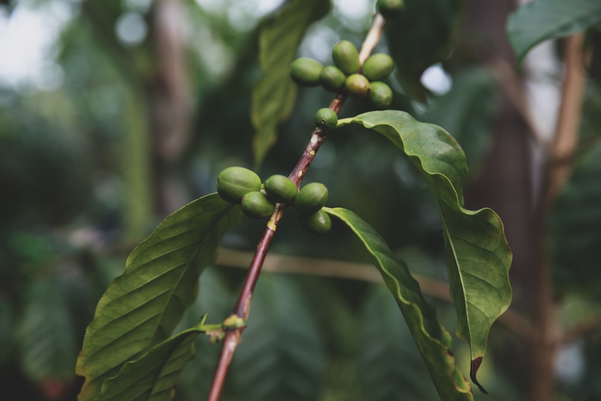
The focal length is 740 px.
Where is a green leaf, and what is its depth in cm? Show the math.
Position in the image: (458, 225)
Edge pixels: (403, 112), (475, 382)
Span in pixels = √((475 − 403)² + (382 − 112)²) = 279 px
True span ≈ 9.1 cm
Distance from the camera = focal length × true span ÷ span in pixels = 740 × 9.1 ÷ 279 = 24.1 cm
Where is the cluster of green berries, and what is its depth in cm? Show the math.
Position in the image: (274, 194)
Edge pixels: (217, 180), (329, 216)
Span in pixels = √((329 − 217)² + (216 − 180)²) = 118 px
True span ≈ 3.8 cm
Distance from the camera = focal length × true span ÷ span in pixels = 740 × 3.8 ÷ 118 = 23.8 cm
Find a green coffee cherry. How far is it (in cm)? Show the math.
Position in the image: (237, 183)
Edge pixels: (217, 188), (259, 178)
Span in pixels = √((259 − 217)² + (188 − 178)²) = 43 px
True span ≈ 1.4 cm
Distance from the camera = focal length × true span ÷ span in pixels = 740 × 1.4 ÷ 43 = 24.1 cm
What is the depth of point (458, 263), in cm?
24.3
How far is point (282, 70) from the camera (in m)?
0.360
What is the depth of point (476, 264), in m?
0.241
